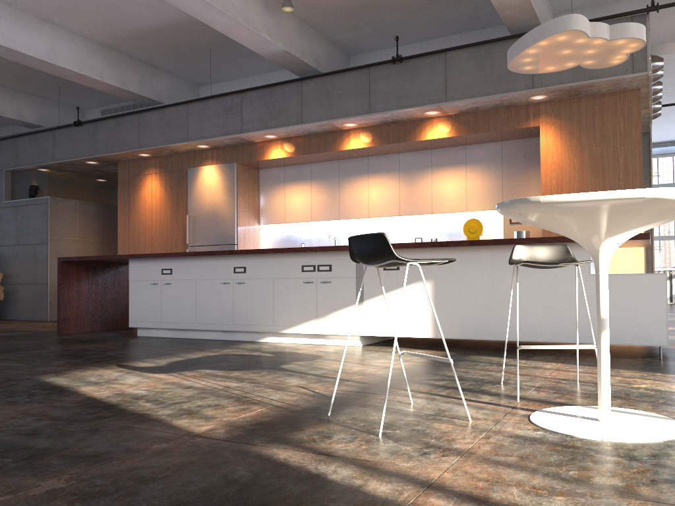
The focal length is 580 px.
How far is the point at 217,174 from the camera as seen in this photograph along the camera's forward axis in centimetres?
896

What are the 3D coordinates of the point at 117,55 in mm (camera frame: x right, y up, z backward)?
(-3537, 3036, -8430)

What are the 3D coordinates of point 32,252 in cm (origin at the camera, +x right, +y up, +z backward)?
(-578, 24, -1023)

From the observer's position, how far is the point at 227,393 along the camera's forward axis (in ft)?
10.8

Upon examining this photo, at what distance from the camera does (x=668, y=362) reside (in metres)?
4.32

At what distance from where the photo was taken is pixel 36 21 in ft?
24.0

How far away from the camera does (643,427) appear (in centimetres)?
240

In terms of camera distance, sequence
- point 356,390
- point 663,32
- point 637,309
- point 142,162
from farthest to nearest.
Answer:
point 142,162 → point 663,32 → point 637,309 → point 356,390

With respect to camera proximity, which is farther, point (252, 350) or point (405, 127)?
point (405, 127)

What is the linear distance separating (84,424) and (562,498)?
2018 mm

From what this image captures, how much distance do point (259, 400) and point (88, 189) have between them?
9422 millimetres

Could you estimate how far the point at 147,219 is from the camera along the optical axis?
968 centimetres

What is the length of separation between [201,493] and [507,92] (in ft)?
19.4

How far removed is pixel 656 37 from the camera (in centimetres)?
685

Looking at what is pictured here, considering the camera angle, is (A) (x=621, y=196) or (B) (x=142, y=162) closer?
(A) (x=621, y=196)

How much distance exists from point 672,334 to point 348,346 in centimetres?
368

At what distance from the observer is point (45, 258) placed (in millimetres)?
10067

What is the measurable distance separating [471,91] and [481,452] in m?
5.45

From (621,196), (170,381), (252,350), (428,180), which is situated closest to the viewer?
(621,196)

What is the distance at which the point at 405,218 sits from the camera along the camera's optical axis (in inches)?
334

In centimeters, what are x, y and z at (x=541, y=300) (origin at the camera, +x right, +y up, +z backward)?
(147, -28, -479)

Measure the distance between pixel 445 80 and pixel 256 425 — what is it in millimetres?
5451

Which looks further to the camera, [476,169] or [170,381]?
[476,169]
